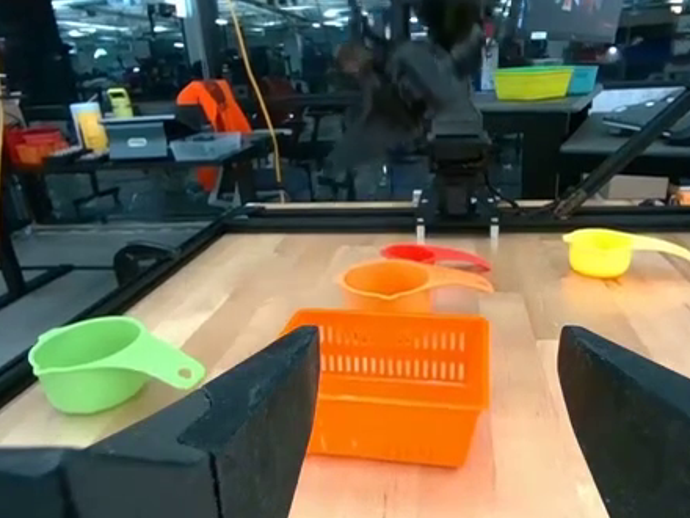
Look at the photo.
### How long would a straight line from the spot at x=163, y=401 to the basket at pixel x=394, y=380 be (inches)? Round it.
7

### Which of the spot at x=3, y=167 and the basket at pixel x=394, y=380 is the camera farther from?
spot at x=3, y=167

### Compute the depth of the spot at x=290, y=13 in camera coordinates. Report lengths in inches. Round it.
133

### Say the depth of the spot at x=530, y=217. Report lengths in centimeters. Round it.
73

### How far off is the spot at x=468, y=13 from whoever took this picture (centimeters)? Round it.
45

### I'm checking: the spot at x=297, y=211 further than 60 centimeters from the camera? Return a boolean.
true

